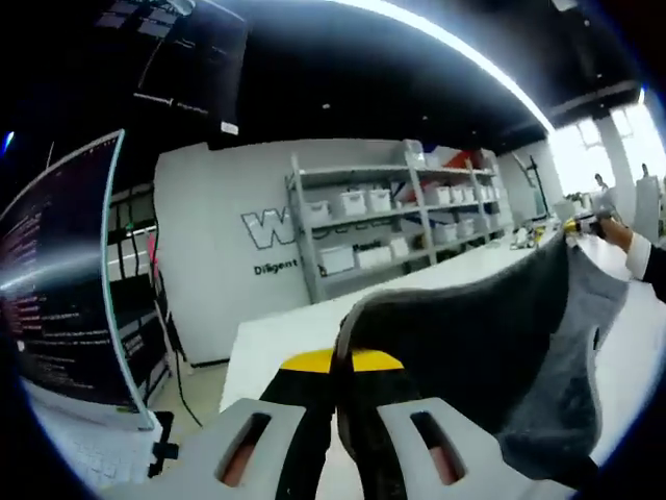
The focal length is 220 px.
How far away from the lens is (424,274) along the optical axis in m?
1.065

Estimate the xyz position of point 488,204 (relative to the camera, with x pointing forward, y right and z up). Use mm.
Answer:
(3976, 3340, 979)

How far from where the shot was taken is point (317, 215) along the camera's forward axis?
2.282 metres

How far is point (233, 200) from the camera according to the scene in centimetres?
238.8

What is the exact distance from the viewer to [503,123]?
116.67 inches

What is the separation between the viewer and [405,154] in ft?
8.586

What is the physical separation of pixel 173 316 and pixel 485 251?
2943 millimetres

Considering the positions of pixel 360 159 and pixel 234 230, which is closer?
pixel 234 230

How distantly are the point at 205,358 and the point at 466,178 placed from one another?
5.013m

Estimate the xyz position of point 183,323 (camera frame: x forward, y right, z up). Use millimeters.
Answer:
(1943, -1722, -833)

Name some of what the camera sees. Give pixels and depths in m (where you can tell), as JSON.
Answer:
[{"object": "large monitor", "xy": [62, 292]}, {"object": "grey fluffy towel", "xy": [500, 344]}, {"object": "white table", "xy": [281, 344], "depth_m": 0.569}]

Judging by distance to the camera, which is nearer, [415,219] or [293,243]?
[293,243]

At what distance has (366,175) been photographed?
2.644 m

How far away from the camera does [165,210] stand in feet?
6.390

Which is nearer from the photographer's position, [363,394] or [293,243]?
[363,394]

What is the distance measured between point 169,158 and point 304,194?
1.859 metres

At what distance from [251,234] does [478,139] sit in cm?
482.6

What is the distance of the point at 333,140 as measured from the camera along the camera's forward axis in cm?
298.8
